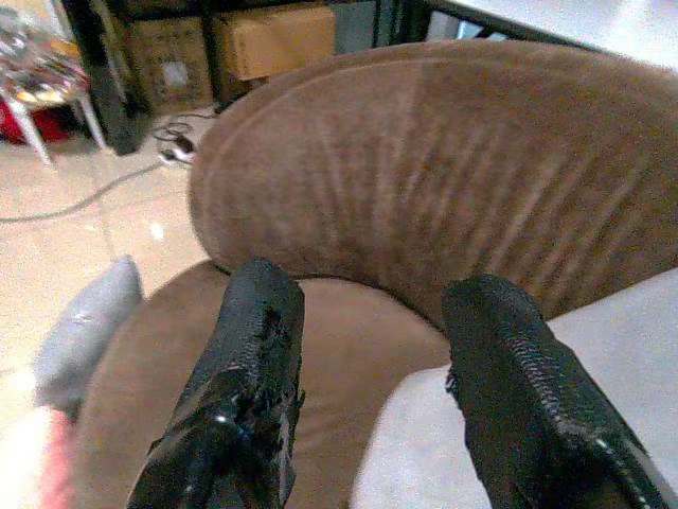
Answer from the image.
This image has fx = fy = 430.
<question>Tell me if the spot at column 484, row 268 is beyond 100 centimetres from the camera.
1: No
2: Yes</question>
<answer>1: No</answer>
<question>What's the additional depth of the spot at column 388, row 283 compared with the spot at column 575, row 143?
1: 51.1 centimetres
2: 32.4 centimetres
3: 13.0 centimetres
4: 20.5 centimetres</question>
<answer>4: 20.5 centimetres</answer>
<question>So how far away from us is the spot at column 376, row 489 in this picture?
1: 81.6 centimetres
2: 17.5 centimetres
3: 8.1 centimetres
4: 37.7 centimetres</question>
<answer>4: 37.7 centimetres</answer>
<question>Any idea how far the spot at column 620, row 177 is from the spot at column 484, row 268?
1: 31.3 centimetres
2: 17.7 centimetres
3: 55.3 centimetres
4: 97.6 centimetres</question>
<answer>2: 17.7 centimetres</answer>
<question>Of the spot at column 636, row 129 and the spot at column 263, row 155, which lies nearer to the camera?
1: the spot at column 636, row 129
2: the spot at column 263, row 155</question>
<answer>1: the spot at column 636, row 129</answer>
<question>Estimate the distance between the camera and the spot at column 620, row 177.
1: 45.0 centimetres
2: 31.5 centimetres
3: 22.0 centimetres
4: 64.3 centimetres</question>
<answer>1: 45.0 centimetres</answer>
